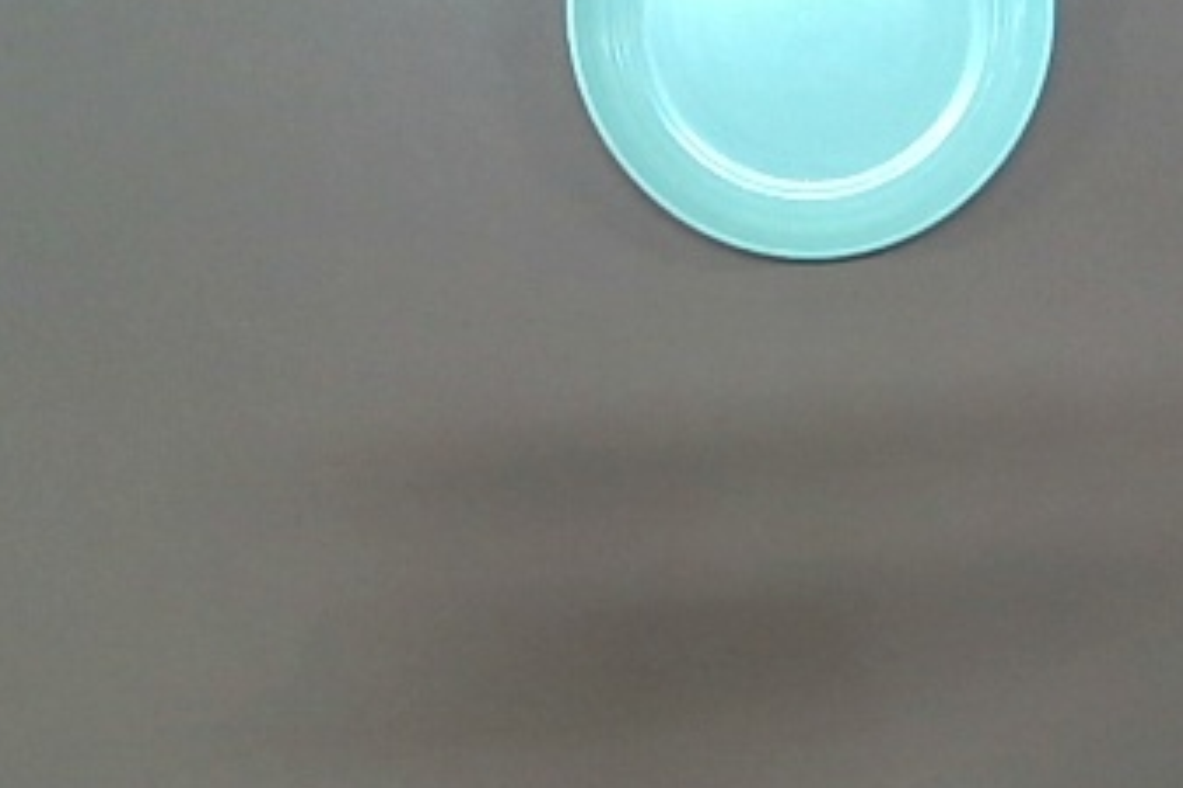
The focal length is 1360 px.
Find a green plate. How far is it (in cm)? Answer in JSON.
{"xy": [813, 5], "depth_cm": 56.6}
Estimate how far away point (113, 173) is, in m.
0.580
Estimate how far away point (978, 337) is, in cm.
60.4
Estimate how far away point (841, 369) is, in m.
0.605
